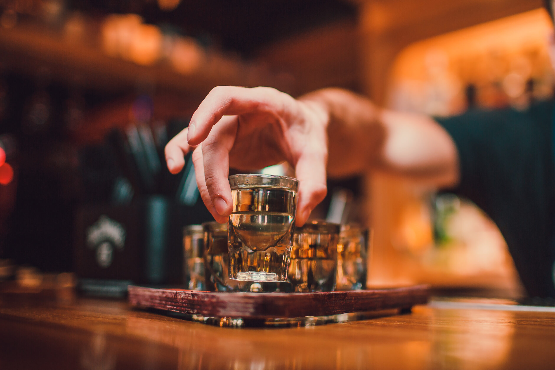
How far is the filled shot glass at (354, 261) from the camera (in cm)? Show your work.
Endpoints: (353, 224), (350, 290)
Physical size ≈ 8.1 cm
Size in pixels = sqrt((353 - 350)^2 + (290 - 224)^2) = 66 px
Focal length ≈ 440 px
Depth = focal length * physical size / size in pixels = 440 * 8.1 / 66 = 54.0 cm
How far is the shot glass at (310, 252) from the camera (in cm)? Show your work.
Endpoints: (315, 220), (309, 292)
Physical size ≈ 7.7 cm
Size in pixels = sqrt((315 - 309)^2 + (292 - 220)^2) = 72 px
Depth = focal length * physical size / size in pixels = 440 * 7.7 / 72 = 47.1 cm
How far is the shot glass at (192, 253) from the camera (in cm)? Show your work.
Endpoints: (193, 224), (195, 290)
Physical size ≈ 7.9 cm
Size in pixels = sqrt((195 - 193)^2 + (290 - 224)^2) = 66 px
Depth = focal length * physical size / size in pixels = 440 * 7.9 / 66 = 52.7 cm
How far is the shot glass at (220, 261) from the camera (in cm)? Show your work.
Endpoints: (218, 222), (225, 291)
Physical size ≈ 7.4 cm
Size in pixels = sqrt((225 - 218)^2 + (291 - 222)^2) = 69 px
Depth = focal length * physical size / size in pixels = 440 * 7.4 / 69 = 47.2 cm
